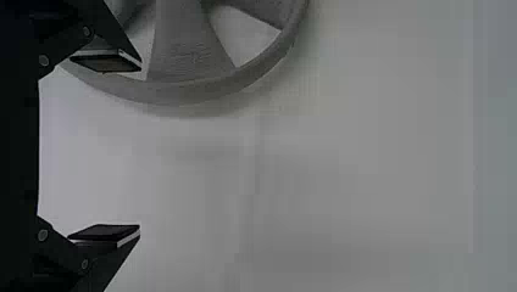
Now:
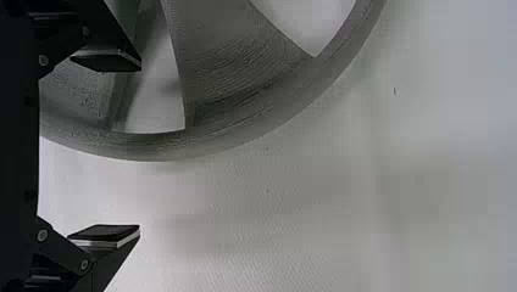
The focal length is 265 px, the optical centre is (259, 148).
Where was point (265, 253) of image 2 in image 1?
[168, 182]
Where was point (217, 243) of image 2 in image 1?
[137, 167]
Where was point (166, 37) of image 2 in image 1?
[150, 25]
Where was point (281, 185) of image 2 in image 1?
[193, 142]
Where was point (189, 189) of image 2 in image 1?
[130, 126]
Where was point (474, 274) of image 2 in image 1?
[292, 227]
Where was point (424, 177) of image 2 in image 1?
[281, 163]
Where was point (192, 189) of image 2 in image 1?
[132, 126]
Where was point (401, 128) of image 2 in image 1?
[277, 131]
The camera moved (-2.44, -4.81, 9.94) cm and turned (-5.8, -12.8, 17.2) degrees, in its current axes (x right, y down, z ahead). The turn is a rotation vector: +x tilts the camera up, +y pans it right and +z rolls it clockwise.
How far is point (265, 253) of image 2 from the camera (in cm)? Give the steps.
Same point in image 1: (168, 182)
Lens distortion: small
Without the rotation = (168, 182) rotated by (5.8, 12.8, -17.2) degrees = (240, 170)
Disparity in y = 170 − 253 = -83 px
Pixels from centre = 170 − 148 = 22 px
Depth = (focal length × move down − pixels from centre × move ahead) / disparity = (265 × (-4.81) − 22 × 9.94) / (-83) = (-1274.65 − 218.68) / (-83) = -1493.33 / (-83) = 18.0 cm
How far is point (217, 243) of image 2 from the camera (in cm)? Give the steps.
Same point in image 1: (137, 167)
Lens distortion: small
Without the rotation = (137, 167) rotated by (5.8, 12.8, -17.2) degrees = (209, 164)
Disparity in y = 164 − 243 = -79 px
Pixels from centre = 164 − 148 = 16 px
Depth = (focal length × move down − pixels from centre × move ahead) / disparity = (265 × (-4.81) − 16 × 9.94) / (-79) = (-1274.65 − 159.04) / (-79) = -1433.69 / (-79) = 18.1 cm
